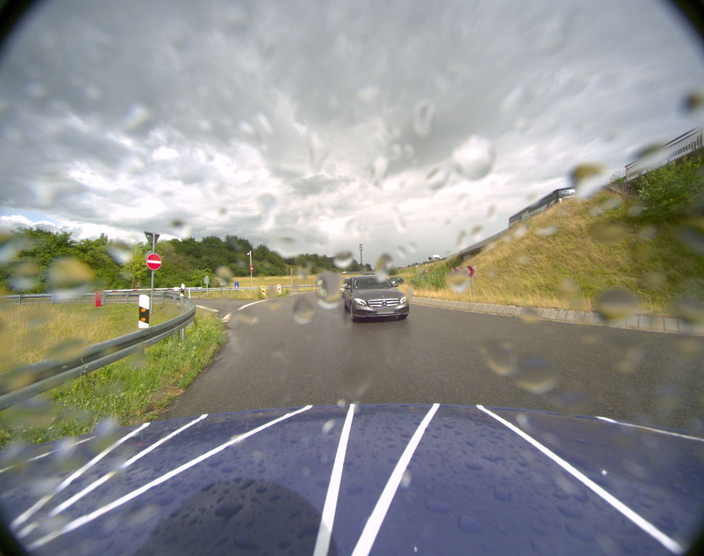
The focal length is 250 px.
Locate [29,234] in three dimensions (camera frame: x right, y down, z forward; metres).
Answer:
(-40.55, -5.71, 30.92)

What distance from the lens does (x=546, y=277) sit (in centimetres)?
1148

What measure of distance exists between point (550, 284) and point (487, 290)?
8.84 ft

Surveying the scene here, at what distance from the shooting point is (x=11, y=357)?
5905 millimetres

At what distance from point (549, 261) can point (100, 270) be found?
47.1 meters

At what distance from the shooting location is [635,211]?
10974 mm

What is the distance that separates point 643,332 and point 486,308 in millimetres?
3828

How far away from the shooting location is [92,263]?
112ft

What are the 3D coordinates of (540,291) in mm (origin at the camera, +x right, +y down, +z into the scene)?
(8064, 473, 10648)

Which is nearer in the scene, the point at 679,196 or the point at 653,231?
the point at 679,196

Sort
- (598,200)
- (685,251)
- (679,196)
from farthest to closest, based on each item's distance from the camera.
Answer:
(598,200) → (679,196) → (685,251)

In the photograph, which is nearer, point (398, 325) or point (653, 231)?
point (398, 325)

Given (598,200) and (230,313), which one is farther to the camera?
(598,200)

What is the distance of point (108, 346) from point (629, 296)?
16.6m

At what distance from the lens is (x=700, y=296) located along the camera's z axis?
7.54 m

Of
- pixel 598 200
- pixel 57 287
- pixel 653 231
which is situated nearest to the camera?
pixel 653 231

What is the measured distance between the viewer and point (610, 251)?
10556 mm

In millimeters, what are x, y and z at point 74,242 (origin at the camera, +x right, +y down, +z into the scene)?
(-37680, -5148, 33427)

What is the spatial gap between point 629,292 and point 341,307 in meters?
10.9

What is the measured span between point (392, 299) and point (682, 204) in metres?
13.1

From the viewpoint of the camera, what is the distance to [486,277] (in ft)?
48.1

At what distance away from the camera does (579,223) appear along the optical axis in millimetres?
13082

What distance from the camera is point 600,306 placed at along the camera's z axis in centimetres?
798
